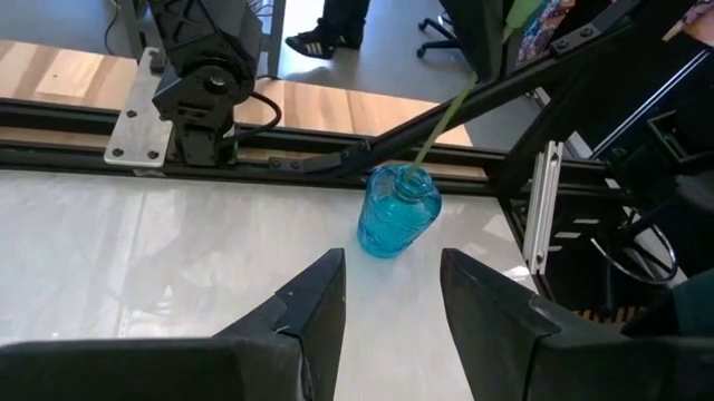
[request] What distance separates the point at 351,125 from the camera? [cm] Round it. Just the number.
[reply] 49
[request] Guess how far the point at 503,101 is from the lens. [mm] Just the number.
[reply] 341
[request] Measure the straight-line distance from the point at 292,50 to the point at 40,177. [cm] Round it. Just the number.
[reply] 193
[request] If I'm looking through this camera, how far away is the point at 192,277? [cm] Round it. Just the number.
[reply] 31
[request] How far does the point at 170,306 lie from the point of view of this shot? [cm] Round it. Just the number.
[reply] 29
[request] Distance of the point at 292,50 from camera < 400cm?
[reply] Yes.
